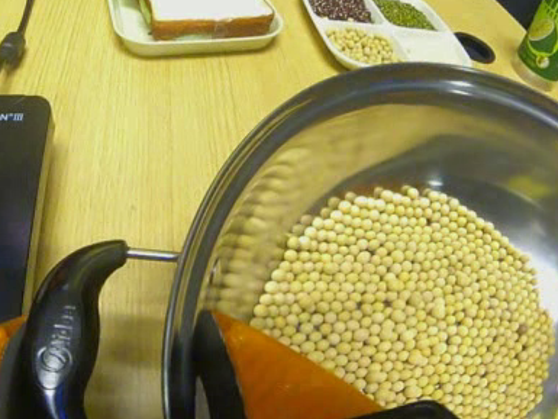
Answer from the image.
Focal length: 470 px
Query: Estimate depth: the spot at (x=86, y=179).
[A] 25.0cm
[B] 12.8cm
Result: [A] 25.0cm
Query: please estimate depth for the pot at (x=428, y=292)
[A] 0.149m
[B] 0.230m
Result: [B] 0.230m
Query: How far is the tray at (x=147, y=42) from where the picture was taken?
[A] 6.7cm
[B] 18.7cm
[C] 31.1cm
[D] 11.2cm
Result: [C] 31.1cm
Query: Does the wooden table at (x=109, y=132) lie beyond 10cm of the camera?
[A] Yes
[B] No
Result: [A] Yes
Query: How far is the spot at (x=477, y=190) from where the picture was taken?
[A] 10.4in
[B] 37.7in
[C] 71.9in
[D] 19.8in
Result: [A] 10.4in
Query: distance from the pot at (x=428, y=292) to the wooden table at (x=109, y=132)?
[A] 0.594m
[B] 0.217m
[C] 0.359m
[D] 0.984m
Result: [B] 0.217m
